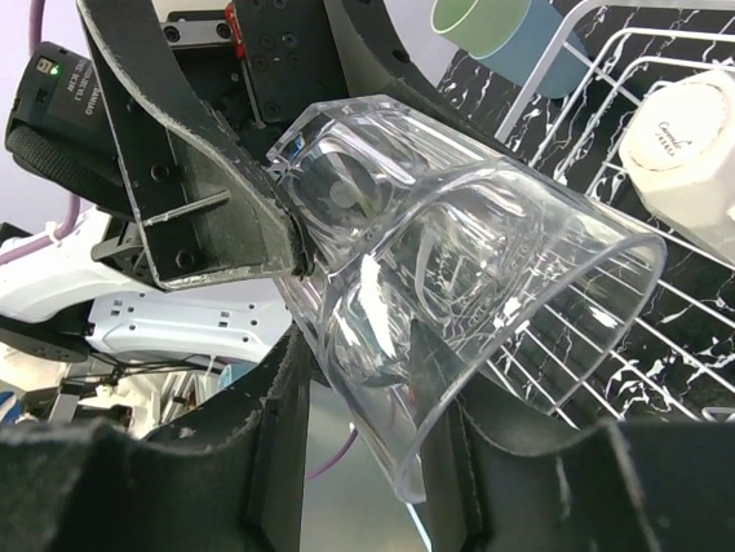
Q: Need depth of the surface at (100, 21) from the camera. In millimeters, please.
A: 152 mm
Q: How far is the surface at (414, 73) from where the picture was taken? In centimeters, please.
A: 18.9 cm
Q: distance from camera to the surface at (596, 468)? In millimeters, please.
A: 37 mm
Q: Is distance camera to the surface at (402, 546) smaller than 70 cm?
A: yes
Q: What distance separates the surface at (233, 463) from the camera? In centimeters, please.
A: 6.1 cm
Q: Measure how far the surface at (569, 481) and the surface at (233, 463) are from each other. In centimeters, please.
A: 3.9 cm
